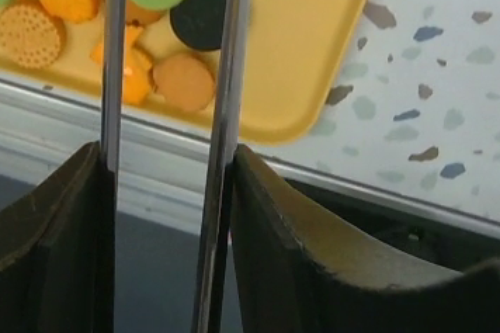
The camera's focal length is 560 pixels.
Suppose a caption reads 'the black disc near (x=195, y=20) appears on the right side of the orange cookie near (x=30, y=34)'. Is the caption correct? yes
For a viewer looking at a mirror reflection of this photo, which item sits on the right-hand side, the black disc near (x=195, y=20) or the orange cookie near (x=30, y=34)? the orange cookie
